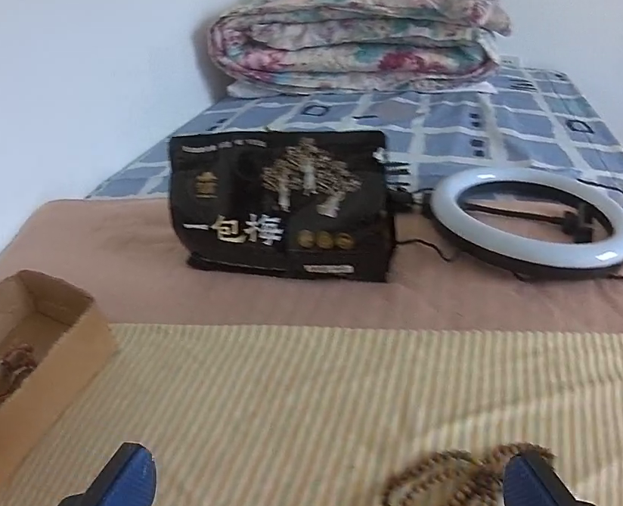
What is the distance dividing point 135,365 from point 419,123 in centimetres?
72.1

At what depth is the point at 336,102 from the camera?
107.6cm

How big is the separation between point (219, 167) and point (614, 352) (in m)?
0.415

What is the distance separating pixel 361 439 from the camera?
30.8cm

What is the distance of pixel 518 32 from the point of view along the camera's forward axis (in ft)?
4.317

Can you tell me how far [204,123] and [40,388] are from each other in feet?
2.881

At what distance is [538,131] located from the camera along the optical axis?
83.9cm

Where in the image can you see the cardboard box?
(8, 398)

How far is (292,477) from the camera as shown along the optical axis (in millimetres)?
290

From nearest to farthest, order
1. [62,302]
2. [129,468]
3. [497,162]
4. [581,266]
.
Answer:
[129,468]
[581,266]
[62,302]
[497,162]

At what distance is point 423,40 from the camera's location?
1.021 meters

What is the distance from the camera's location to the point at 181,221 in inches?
19.51

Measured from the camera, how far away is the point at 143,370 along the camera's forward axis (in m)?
0.396

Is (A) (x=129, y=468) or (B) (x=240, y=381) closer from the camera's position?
(A) (x=129, y=468)

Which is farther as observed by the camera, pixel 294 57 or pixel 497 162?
pixel 294 57

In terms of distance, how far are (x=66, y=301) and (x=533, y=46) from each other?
1.523 metres

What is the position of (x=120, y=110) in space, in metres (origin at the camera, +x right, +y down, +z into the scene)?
(-0.409, -0.318, 0.919)

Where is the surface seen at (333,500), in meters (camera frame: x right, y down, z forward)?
(0.013, 0.159, 0.270)
